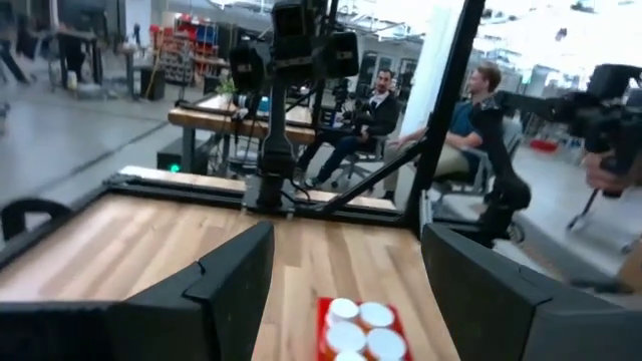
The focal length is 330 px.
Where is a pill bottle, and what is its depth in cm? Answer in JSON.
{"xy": [344, 334], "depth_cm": 37.7}
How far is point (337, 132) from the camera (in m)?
2.973
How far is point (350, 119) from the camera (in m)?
2.969
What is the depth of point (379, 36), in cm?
425.1
